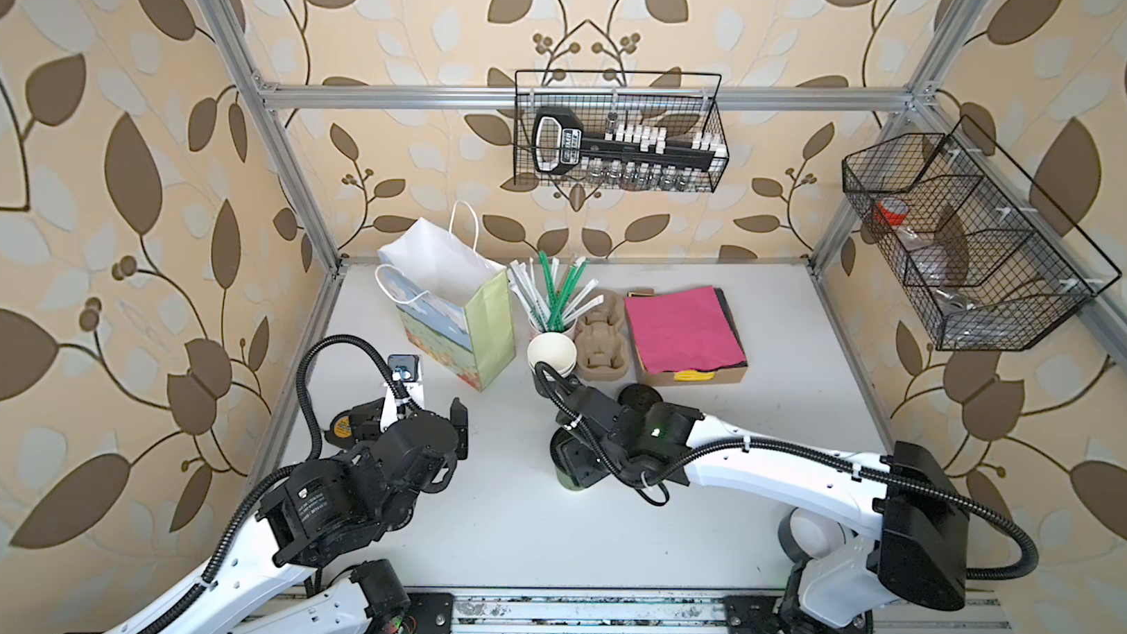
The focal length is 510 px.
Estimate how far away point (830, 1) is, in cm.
82.2
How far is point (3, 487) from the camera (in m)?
0.522
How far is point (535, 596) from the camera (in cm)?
78.6
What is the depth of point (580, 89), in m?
0.929
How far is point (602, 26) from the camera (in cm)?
85.4
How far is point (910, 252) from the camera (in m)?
0.713
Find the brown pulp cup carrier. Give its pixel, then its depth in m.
(602, 343), 1.016 m
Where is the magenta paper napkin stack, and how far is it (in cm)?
(689, 329), 104.8 cm
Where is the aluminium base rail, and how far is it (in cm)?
(490, 624), 76.7 cm
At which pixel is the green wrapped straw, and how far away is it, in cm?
(555, 303), 98.2 cm
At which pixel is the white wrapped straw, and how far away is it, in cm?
(521, 277), 95.4 cm
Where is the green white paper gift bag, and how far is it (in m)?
(457, 303), 0.817 m
